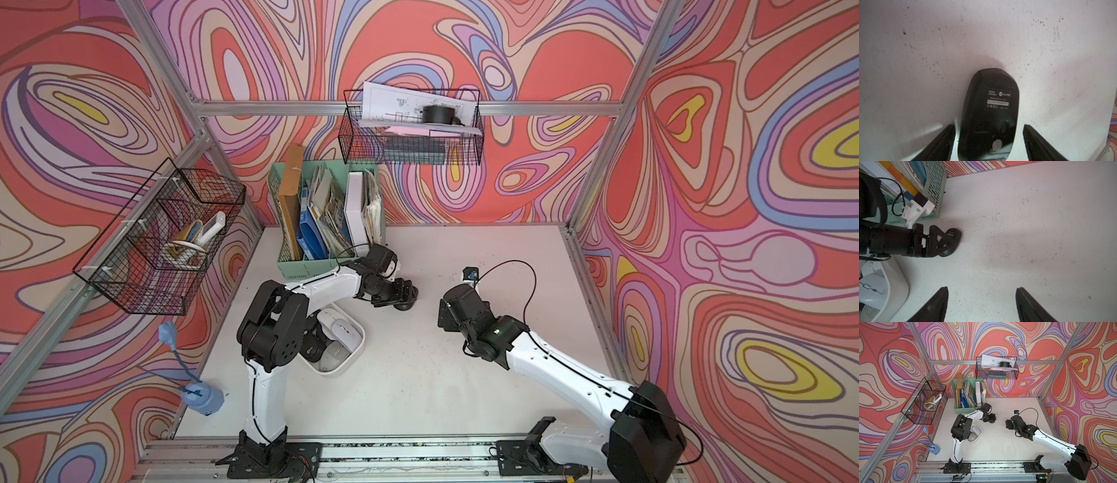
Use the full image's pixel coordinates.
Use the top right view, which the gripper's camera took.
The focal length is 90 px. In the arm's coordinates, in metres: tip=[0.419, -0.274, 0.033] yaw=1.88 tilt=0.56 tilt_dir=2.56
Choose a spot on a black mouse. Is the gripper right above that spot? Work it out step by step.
Black mouse: pixel (990, 106)
Going straight down, the gripper lands at: (988, 130)
Gap right in the picture ≈ -0.003 m
Gap up in the picture ≈ 0.029 m
Picture right, in the arm's axes = (cos(yaw), sin(yaw)) = (cos(1.88), sin(1.88)) = (-0.304, 0.953)
Picture up, in the arm's axes = (-sin(yaw), cos(yaw)) = (-0.953, -0.304)
Move = gap right × picture right + gap up × picture up = -0.003 × (-0.304, 0.953) + 0.029 × (-0.953, -0.304) = (-0.027, -0.012) m
New position = tip + move = (0.419, -0.274) + (-0.027, -0.012) = (0.392, -0.286) m
Length of the move = √((-0.027)² + (-0.012)²) = 0.030 m
Lined up (within 0.02 m)? 0.030 ≥ 0.02, so no
